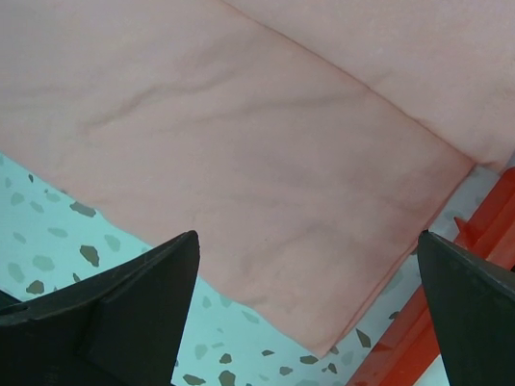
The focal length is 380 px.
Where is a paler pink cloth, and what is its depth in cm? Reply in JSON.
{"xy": [291, 109], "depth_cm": 22.9}
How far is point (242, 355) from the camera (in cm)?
29.7
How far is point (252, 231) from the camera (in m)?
0.260
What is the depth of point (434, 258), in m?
0.130
